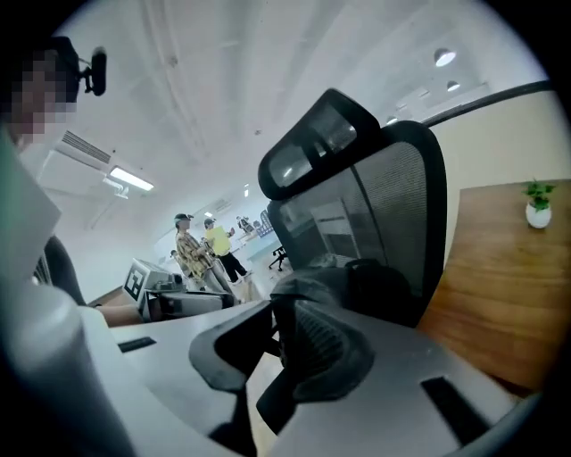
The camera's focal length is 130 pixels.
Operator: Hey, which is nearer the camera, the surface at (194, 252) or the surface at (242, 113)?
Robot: The surface at (194, 252).
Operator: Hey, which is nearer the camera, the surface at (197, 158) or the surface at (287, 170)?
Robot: The surface at (287, 170).
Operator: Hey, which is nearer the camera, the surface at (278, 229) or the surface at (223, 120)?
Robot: The surface at (278, 229).
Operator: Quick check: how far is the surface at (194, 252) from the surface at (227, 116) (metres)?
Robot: 2.87 metres.
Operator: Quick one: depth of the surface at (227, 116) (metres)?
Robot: 2.27 metres.
